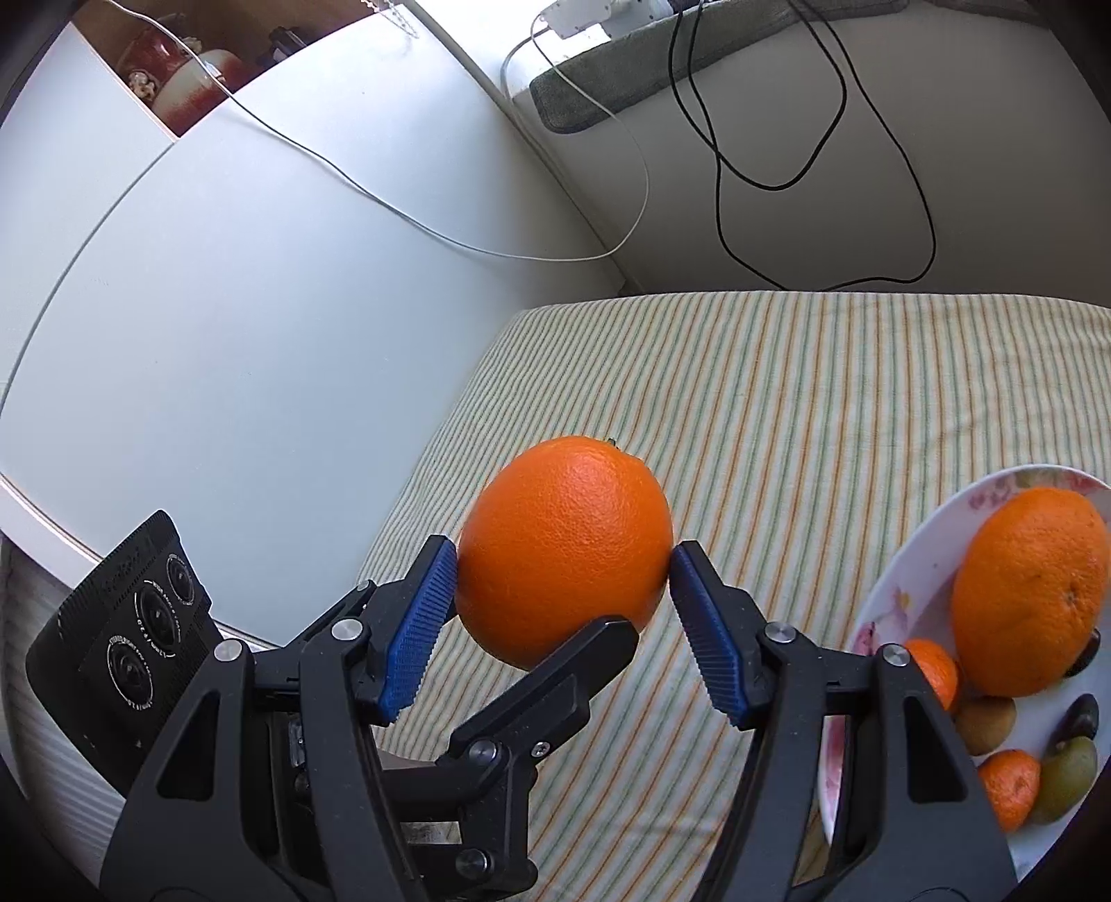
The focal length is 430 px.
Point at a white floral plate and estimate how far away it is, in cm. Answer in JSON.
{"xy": [908, 602], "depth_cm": 10.8}
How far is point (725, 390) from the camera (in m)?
0.239
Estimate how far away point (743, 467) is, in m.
0.208
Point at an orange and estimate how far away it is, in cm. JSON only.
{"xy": [564, 543], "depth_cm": 9.7}
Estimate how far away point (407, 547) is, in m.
0.336
